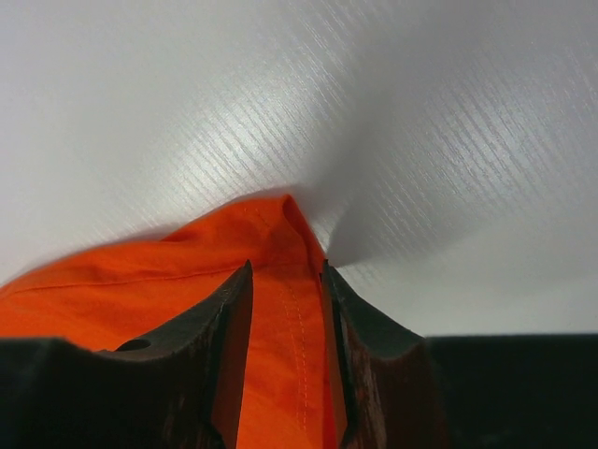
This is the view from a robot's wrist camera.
Input: What distance lies between the orange t-shirt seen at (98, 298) and the tips of the gripper? Tell me briefly.
Output: Roughly 101 mm.
